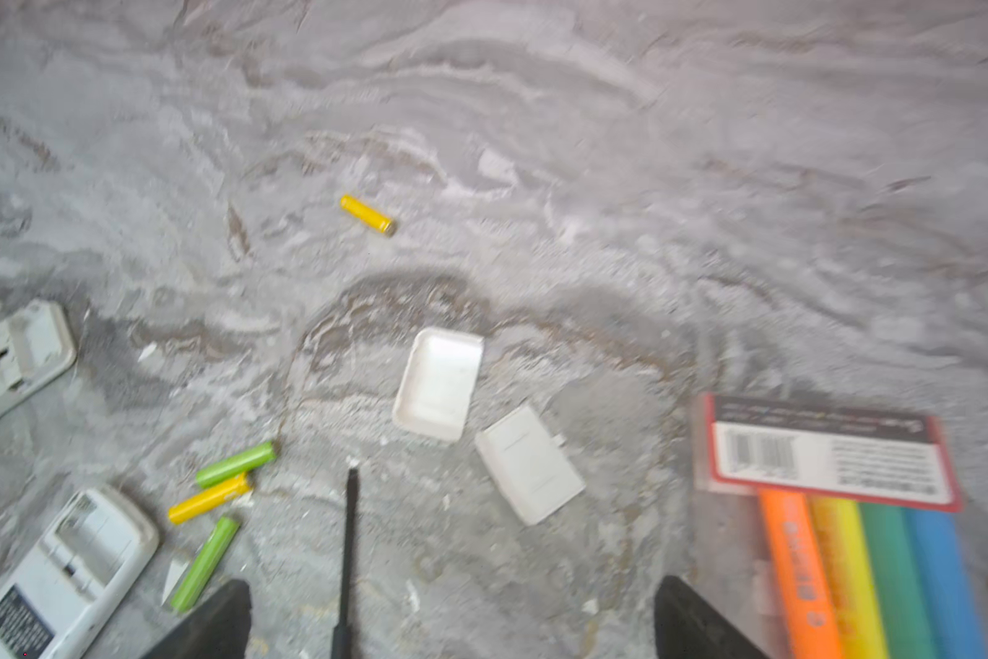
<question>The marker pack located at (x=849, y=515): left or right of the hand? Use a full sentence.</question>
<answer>The marker pack located at (x=849, y=515) is positioned to the gripper's right.</answer>
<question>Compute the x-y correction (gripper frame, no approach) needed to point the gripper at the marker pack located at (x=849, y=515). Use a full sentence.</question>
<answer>To line the gripper up with the marker pack located at (x=849, y=515) in its own frame, it should move 164 millimetres to the right and 40 millimetres down.</answer>
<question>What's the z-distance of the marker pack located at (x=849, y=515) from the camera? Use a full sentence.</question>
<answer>The distance from the camera to the marker pack located at (x=849, y=515) comes out to 168 millimetres.</answer>
